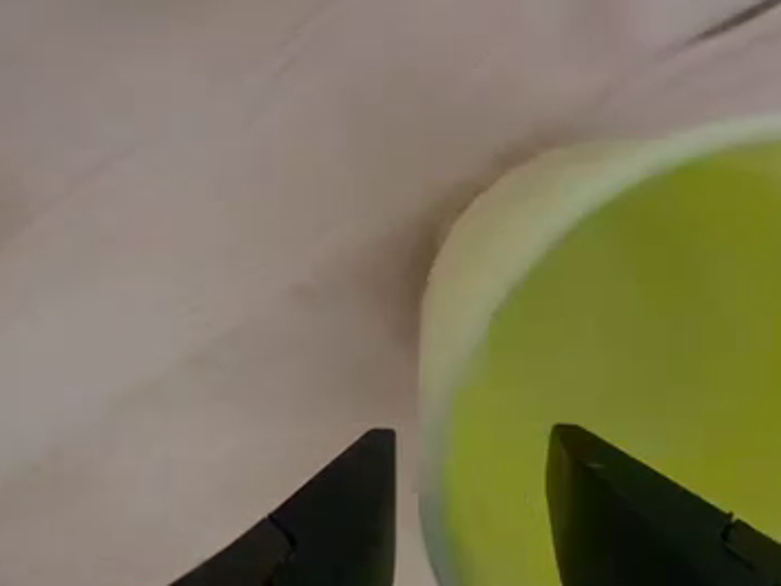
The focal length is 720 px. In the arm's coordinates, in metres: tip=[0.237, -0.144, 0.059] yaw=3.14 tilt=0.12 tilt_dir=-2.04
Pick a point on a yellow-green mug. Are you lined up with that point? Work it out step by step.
Yellow-green mug: pixel (759, 370)
Where the gripper would land: (417, 350)
Error right in the image: about 0.074 m
Error up in the image: about -0.002 m
Image right, in the arm's axes = (cos(yaw), sin(yaw)) = (cos(3.14), sin(3.14)) = (-1.000, 0.002)
Image up, in the arm's axes = (-sin(yaw), cos(yaw)) = (-0.002, -1.000)
Move = error right * image right + error up * image up = 0.074 * (-1.000, 0.002) + (-0.002) * (-0.002, -1.000) = (-0.074, 0.002) m
Goal = tip + move = (0.237, -0.144) + (-0.074, 0.002) = (0.163, -0.142) m
Distance to move = sqrt((-0.074)^2 + 0.002^2) = 0.074 m
Lined up (within 0.02 m)? 0.074 >= 0.02, so no
